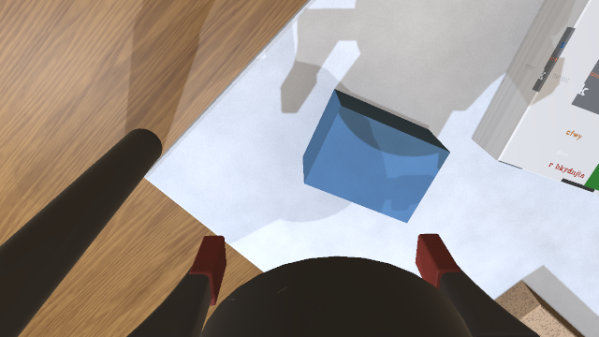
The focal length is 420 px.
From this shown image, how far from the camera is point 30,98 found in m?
0.96

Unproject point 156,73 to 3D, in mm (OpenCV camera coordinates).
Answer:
(-317, -211, 937)

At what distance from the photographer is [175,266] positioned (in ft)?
3.74

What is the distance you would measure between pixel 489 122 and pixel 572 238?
112 millimetres

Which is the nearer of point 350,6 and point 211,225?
point 350,6

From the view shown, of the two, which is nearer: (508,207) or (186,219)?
(508,207)

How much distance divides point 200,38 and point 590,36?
825mm

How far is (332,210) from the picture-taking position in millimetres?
268

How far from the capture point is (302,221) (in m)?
0.27

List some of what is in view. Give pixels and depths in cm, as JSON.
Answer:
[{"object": "block", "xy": [372, 157], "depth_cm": 21.4}]

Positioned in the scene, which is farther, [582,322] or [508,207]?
[582,322]

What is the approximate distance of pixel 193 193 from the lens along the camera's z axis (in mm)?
262

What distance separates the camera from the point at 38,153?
1008 mm

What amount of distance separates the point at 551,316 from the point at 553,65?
0.548ft

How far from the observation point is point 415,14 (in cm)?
22.2

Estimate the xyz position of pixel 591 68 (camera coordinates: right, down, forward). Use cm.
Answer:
(13.8, -4.7, 19.9)

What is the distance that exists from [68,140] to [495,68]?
100.5 centimetres

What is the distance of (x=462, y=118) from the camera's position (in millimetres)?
245
